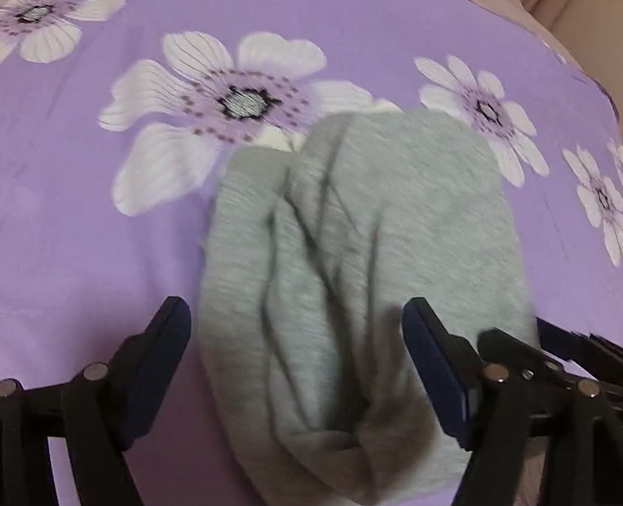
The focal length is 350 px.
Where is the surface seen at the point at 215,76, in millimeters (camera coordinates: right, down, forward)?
(-82, -149, 261)

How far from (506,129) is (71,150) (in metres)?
0.49

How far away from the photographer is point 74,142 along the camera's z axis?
18.9 cm

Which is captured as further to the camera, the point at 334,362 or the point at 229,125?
the point at 229,125

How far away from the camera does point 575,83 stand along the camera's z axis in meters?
0.55

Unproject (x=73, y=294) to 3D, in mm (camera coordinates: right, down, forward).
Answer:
(-127, 26, 153)

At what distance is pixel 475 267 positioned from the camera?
17.8cm

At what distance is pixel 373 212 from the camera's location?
15.8cm

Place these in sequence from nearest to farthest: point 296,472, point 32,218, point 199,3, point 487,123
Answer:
point 296,472
point 32,218
point 199,3
point 487,123

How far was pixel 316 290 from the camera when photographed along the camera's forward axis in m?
0.15

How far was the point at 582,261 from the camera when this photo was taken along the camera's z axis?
1.078 feet

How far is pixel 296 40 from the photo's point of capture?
325mm

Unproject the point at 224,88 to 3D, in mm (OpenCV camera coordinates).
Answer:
(-73, -136, 260)

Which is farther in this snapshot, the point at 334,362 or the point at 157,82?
the point at 157,82

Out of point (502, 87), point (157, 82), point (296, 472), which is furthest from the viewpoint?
point (502, 87)

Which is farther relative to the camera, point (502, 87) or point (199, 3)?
point (502, 87)

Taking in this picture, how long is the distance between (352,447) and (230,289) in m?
0.09

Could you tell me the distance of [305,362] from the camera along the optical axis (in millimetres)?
143

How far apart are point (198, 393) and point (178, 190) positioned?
0.399 feet

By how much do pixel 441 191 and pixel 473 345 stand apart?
0.09m

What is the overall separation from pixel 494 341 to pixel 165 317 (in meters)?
0.16

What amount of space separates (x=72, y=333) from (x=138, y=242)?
6.5cm

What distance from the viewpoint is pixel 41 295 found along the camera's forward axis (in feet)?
0.47
